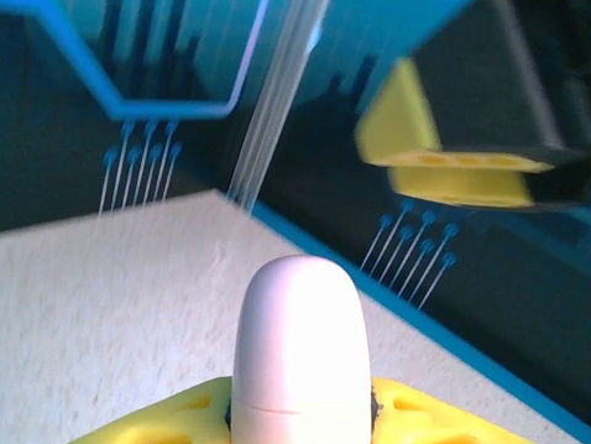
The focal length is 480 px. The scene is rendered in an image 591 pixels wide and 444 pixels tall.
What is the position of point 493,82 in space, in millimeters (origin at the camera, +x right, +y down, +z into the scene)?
(62, -43, 150)

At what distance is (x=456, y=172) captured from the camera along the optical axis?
0.234 m

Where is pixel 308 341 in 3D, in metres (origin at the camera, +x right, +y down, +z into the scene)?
(0.002, 0.016, 0.064)

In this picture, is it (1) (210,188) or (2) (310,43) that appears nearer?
(2) (310,43)

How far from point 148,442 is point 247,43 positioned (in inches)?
27.50

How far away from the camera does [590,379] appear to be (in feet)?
2.032

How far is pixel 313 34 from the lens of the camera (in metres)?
0.741

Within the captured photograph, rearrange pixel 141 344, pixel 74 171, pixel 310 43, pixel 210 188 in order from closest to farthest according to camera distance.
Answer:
pixel 141 344 → pixel 74 171 → pixel 310 43 → pixel 210 188

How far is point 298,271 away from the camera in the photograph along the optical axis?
0.232 ft

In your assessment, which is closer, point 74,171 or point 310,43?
point 74,171

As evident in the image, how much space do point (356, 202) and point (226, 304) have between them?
293mm

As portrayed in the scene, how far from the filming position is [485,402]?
581 millimetres

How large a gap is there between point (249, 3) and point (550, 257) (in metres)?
0.527

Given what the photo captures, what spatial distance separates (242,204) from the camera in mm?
862

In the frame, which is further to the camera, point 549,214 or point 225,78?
point 225,78

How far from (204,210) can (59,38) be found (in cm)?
33.3

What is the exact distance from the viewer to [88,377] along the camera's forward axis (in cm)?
41.7

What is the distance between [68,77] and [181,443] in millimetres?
531

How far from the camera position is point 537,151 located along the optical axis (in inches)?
5.73

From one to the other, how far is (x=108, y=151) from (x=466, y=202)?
0.493 m

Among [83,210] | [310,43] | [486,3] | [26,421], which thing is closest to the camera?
[486,3]

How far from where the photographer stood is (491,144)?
148mm

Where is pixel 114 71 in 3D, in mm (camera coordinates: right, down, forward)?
(-208, -173, 552)
